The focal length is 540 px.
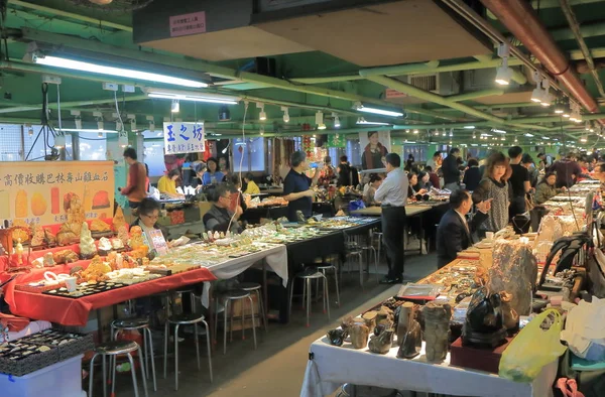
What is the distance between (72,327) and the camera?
452 cm

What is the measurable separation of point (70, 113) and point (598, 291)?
44.2 ft

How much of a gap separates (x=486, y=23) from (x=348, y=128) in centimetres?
1613

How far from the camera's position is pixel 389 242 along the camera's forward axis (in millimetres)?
8320

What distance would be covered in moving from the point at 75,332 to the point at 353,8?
3339mm

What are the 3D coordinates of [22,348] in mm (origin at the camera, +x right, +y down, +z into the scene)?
(-1967, 1052, 3822)

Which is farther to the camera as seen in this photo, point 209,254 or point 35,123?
point 35,123

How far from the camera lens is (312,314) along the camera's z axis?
6.70m

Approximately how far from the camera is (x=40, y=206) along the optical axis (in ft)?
16.9

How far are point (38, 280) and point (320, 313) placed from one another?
3.33m

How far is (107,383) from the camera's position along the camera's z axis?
468 centimetres

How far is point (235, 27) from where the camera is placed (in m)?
3.96

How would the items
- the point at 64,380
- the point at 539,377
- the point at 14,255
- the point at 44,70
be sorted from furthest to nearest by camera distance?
the point at 44,70
the point at 14,255
the point at 64,380
the point at 539,377

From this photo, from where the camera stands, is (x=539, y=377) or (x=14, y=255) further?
(x=14, y=255)

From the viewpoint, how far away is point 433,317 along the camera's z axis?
8.70ft

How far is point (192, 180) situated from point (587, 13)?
13724 mm

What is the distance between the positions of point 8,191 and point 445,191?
1024cm

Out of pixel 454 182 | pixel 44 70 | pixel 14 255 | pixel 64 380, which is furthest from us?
pixel 454 182

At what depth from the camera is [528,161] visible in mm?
11289

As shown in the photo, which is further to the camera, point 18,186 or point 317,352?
point 18,186

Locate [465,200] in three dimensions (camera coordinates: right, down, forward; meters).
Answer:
(1.68, 0.02, 5.62)

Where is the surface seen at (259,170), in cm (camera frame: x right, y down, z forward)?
(-179, -116, 2273)

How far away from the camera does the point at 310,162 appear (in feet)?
64.2
